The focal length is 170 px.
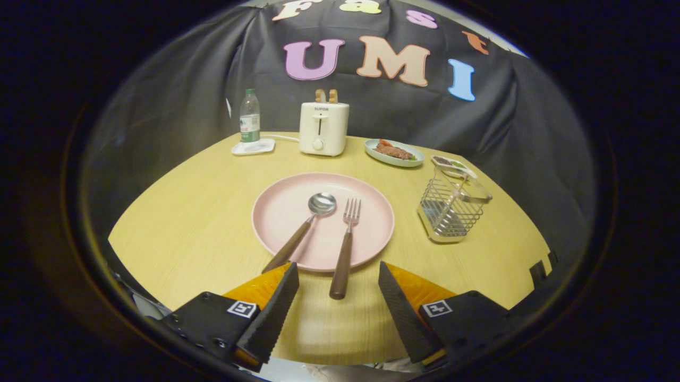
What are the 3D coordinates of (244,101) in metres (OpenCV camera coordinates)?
(-0.289, -0.326, 0.369)

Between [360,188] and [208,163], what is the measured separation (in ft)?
1.433

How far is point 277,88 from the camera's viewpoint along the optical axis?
65.1 cm

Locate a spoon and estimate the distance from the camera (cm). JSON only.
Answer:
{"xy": [304, 227], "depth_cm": 20.2}

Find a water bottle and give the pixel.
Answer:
[249, 116]

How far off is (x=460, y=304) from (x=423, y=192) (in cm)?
34.7

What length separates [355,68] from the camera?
586mm

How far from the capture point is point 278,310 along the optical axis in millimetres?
80

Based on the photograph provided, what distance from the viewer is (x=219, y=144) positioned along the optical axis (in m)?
0.531

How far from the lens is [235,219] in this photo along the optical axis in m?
0.231

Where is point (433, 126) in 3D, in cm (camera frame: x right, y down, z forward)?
(45.9, -42.5, 73.3)

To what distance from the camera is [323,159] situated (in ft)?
1.495

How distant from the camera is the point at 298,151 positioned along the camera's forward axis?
1.606 feet

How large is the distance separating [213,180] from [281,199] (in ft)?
0.664

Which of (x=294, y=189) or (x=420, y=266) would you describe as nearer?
(x=420, y=266)

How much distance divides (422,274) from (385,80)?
865 millimetres

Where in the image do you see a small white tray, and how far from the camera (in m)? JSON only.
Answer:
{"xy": [253, 147], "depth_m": 0.459}

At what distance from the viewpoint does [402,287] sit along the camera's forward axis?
98 millimetres

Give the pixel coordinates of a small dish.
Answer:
[451, 164]

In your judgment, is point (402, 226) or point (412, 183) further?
point (412, 183)

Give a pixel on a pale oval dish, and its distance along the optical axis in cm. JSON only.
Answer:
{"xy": [409, 163], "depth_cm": 46.3}

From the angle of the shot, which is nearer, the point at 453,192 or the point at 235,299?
the point at 235,299

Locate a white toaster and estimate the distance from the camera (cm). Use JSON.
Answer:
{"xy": [324, 129], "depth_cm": 41.0}
